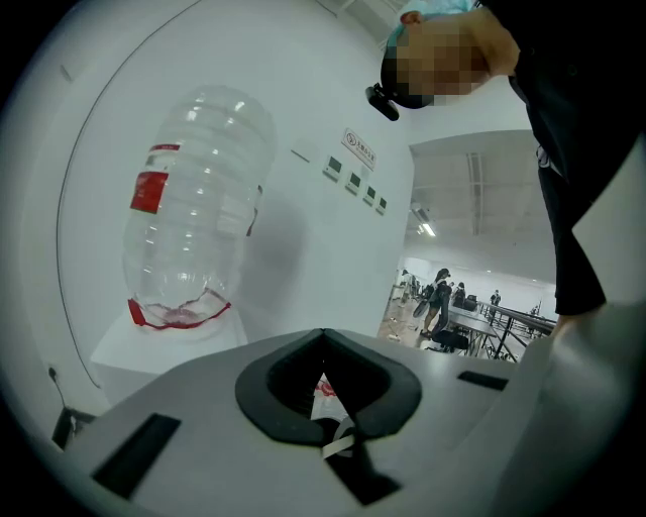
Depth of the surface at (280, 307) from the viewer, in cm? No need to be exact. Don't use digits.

fifty-three centimetres

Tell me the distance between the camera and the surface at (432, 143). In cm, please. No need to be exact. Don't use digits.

eighty-seven centimetres

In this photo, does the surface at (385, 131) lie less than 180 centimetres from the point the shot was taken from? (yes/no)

yes

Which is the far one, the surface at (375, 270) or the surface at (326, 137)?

the surface at (375, 270)

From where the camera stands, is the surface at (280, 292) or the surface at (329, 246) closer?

the surface at (280, 292)

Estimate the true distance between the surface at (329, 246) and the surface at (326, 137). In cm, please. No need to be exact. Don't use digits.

forty-six centimetres

